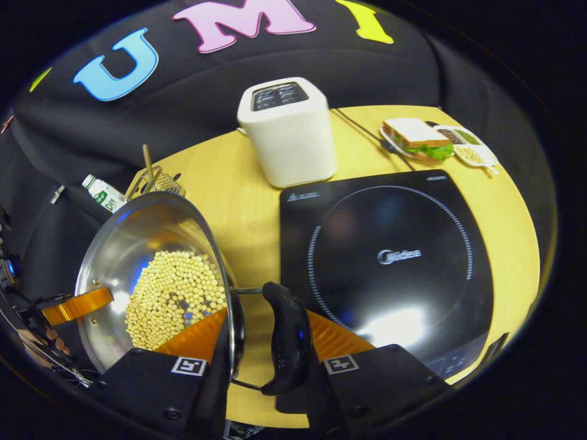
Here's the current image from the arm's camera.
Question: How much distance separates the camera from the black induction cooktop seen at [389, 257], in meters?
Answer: 0.192 meters

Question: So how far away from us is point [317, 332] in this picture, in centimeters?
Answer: 9.4 centimeters

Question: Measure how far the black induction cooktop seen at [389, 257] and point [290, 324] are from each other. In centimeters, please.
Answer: 15.2 centimeters

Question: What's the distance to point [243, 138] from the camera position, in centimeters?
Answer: 48.7 centimeters

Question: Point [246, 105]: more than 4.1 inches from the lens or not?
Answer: yes

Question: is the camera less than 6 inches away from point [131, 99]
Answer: no

